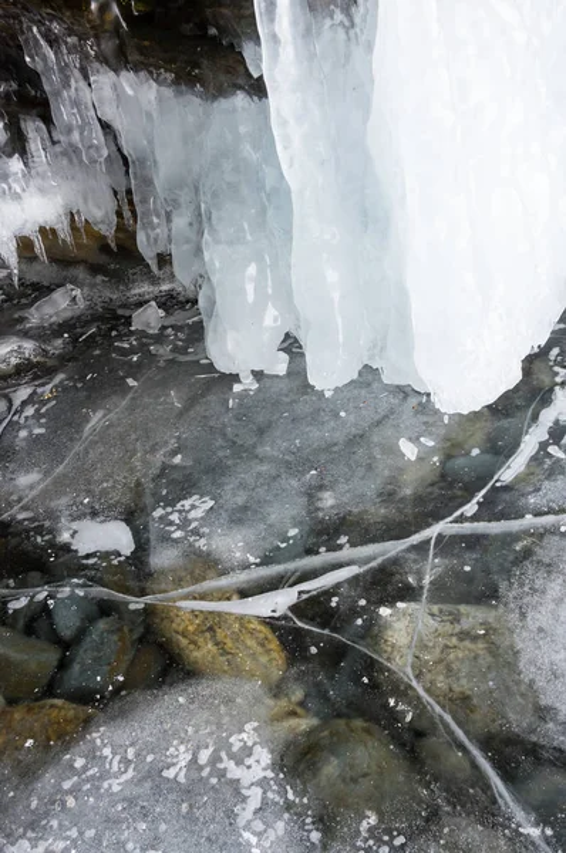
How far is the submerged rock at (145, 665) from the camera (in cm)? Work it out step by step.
Endpoints: (153, 642), (132, 690)
Actual size ≈ 17.4 cm
Size in the image = √((153 - 132)² + (690 - 642)²) = 52 px
Focal length ≈ 690 px
Distance = focal length · actual size / size in the image = 690 · 17.4 / 52 = 230.9 cm
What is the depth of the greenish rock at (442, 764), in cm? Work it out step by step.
Endpoints: (418, 739), (472, 786)
Actual size ≈ 20.0 cm
Size in the image = √((472 - 418)² + (786 - 739)²) = 72 px
Distance = focal length · actual size / size in the image = 690 · 20.0 / 72 = 191.7 cm
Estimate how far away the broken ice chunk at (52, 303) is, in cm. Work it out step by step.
Endpoints: (28, 320), (82, 293)
Actual size ≈ 39.5 cm
Size in the image = √((82 - 28)² + (320 - 293)²) = 60 px
Distance = focal length · actual size / size in the image = 690 · 39.5 / 60 = 454.2 cm
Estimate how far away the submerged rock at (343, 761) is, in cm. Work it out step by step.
Endpoints: (282, 765), (409, 765)
Actual size ≈ 35.1 cm
Size in the image = 409 - 282 = 127 px
Distance = focal length · actual size / size in the image = 690 · 35.1 / 127 = 190.7 cm
